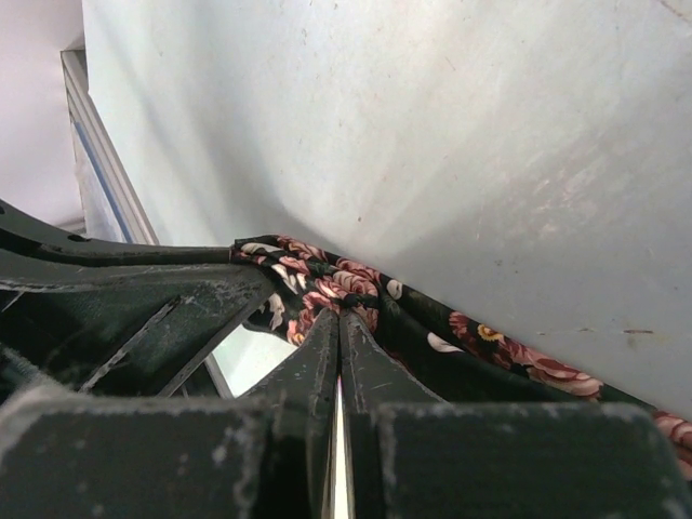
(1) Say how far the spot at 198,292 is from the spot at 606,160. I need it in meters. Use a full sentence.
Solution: The distance from the spot at 198,292 to the spot at 606,160 is 0.14 m.
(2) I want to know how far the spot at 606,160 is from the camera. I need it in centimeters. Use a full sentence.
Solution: Along the camera's viewing axis, the spot at 606,160 is 8 cm out.
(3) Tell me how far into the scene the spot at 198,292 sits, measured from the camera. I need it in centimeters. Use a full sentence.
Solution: The depth of the spot at 198,292 is 17 cm.
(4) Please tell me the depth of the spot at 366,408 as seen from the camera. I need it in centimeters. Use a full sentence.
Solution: The spot at 366,408 has a depth from the camera of 7 cm.
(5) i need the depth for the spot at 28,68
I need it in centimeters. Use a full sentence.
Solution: The spot at 28,68 lies at roughly 43 cm from the camera.
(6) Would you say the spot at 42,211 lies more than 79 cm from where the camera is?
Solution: no
